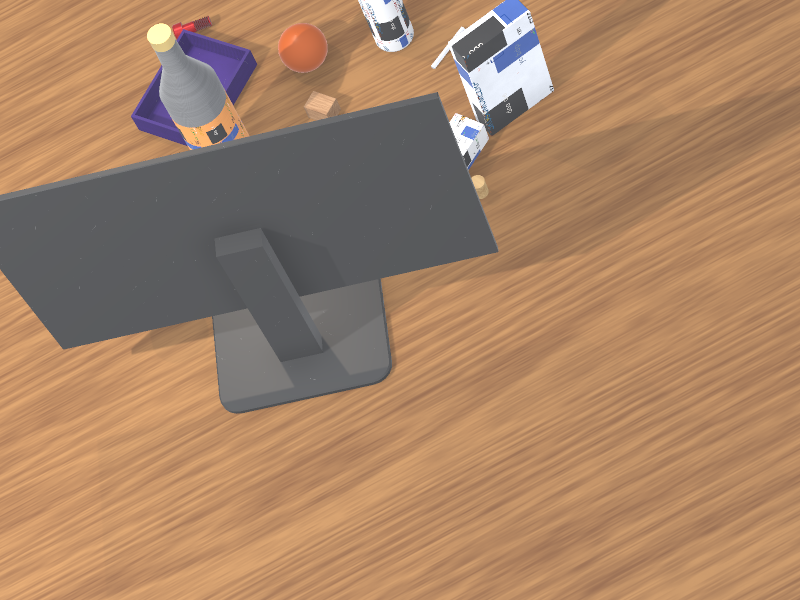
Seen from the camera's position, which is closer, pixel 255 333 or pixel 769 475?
pixel 769 475

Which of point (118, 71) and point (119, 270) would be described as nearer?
point (119, 270)

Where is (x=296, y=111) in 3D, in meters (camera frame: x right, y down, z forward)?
(-0.137, -0.249, 2.993)

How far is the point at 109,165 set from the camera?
302.1 cm

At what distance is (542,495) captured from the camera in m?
2.652

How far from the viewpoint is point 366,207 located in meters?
2.573

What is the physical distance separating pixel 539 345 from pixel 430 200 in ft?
0.900

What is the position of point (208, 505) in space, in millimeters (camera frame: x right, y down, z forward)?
(-232, 249, 2746)

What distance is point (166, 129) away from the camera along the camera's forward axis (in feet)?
9.808

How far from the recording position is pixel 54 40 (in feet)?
10.317

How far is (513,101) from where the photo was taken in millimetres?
2877

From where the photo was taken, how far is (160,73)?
3.033m

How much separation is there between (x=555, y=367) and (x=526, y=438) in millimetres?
98

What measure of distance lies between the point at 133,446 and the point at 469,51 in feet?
2.100

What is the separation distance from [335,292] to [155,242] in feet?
1.069

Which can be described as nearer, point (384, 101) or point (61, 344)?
point (61, 344)

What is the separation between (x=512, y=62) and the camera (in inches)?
110.89
